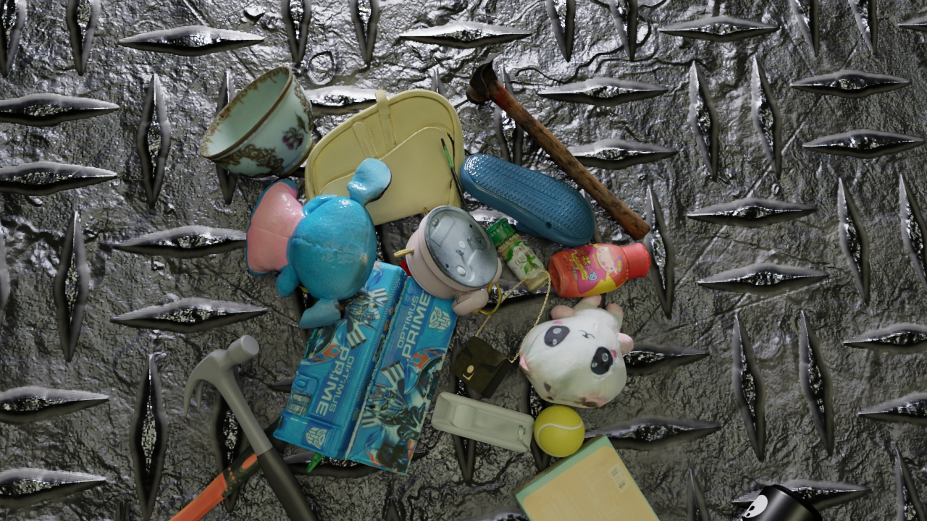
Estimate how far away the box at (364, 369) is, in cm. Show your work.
Endpoints: (400, 268), (334, 458)
Physical span ~ 25.0 cm
Span in the image = sqrt((400 - 334)**2 + (458 - 268)**2) = 201 px
Focal length ~ 660 px
Distance from the camera = focal length * physical span / span in the image = 660 * 25.0 / 201 = 82.1 cm
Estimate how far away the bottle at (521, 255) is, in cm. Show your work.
Endpoints: (492, 223), (542, 286)
Physical span ~ 11.1 cm
Span in the image = sqrt((542 - 492)**2 + (286 - 223)**2) = 80 px
Distance from the camera = focal length * physical span / span in the image = 660 * 11.1 / 80 = 91.6 cm
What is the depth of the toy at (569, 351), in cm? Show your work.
Endpoints: (519, 346), (633, 346)
Physical span ~ 14.9 cm
Span in the image = 633 - 519 = 114 px
Distance from the camera = focal length * physical span / span in the image = 660 * 14.9 / 114 = 86.3 cm
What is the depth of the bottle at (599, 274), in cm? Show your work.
Endpoints: (550, 278), (650, 257)
Physical span ~ 14.0 cm
Span in the image = sqrt((650 - 550)**2 + (278 - 257)**2) = 102 px
Distance from the camera = focal length * physical span / span in the image = 660 * 14.0 / 102 = 90.6 cm
